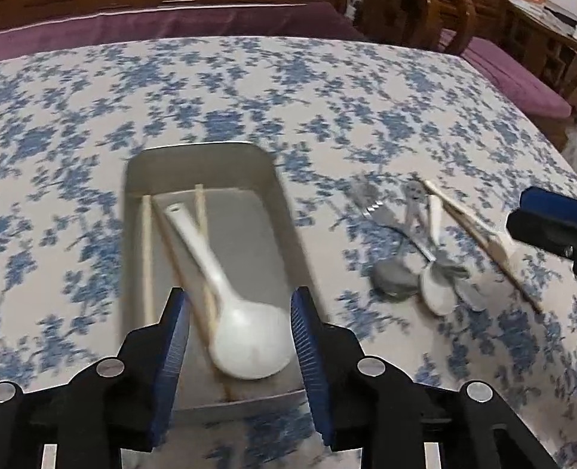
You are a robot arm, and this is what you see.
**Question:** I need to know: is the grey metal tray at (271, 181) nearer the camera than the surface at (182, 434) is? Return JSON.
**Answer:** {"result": false}

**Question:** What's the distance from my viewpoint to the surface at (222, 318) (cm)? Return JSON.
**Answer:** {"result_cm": 24.7}

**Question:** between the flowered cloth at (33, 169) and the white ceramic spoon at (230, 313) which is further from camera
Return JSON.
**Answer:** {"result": "flowered cloth"}

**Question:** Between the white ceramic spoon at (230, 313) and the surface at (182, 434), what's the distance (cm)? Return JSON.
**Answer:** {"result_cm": 9.0}

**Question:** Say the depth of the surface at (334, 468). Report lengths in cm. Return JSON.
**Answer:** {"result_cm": 20.5}

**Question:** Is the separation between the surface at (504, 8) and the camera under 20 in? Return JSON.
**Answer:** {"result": false}

